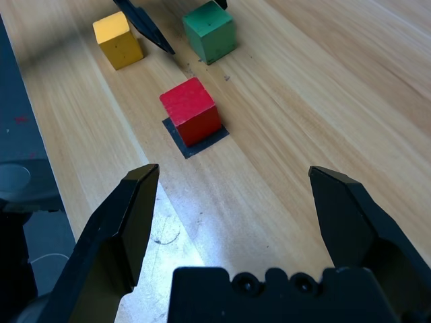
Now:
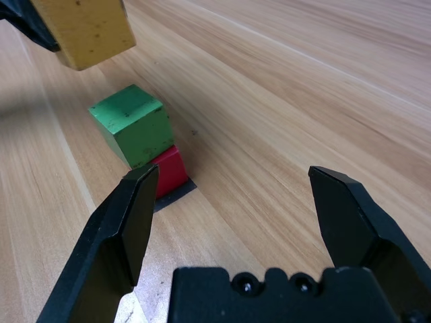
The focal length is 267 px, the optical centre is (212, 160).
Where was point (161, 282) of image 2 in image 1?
[200, 213]
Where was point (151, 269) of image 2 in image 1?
[192, 202]
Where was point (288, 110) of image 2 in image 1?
[321, 56]
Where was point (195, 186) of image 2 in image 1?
[228, 133]
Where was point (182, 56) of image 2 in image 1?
out of view
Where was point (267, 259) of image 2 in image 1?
[287, 199]
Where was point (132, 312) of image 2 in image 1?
[179, 233]
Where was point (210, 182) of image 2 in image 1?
[241, 129]
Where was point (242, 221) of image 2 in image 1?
[268, 166]
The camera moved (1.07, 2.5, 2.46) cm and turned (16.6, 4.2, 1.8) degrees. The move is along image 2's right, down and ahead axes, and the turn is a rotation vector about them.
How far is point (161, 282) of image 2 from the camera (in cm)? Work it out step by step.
In image 1: (200, 213)
Lens distortion: small
With the camera's turn undone = (200, 213) rotated by (-16.6, -4.2, -1.8) degrees = (181, 302)
Parallax in x = 181 - 161 = 20 px
Pixels from centre = 181 - 212 = -31 px
Depth = (focal length * move right - pixels from centre * move ahead) / parallax = (267 * 1.07 - (-31) * 2.46) / 20 = (285.69 - (-76.26)) / 20 = 361.95 / 20 = 18.1 cm
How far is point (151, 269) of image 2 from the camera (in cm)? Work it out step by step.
In image 1: (192, 202)
Lens distortion: small
With the camera's turn undone = (192, 202) rotated by (-16.6, -4.2, -1.8) degrees = (172, 289)
Parallax in x = 172 - 151 = 21 px
Pixels from centre = 172 - 212 = -40 px
Depth = (focal length * move right - pixels from centre * move ahead) / parallax = (267 * 1.07 - (-40) * 2.46) / 21 = (285.69 - (-98.4)) / 21 = 384.09 / 21 = 18.3 cm
